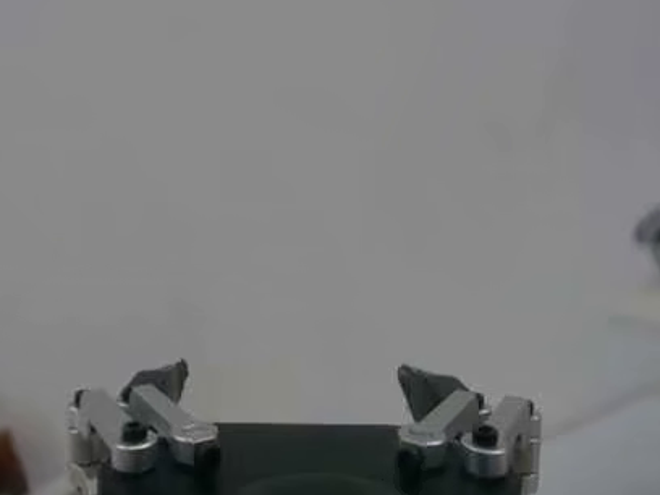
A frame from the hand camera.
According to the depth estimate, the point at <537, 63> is 658 millimeters from the camera.
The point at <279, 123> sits 666 millimeters from the camera.
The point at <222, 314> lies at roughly 671 millimeters from the camera.
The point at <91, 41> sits 672 millimeters from the camera.
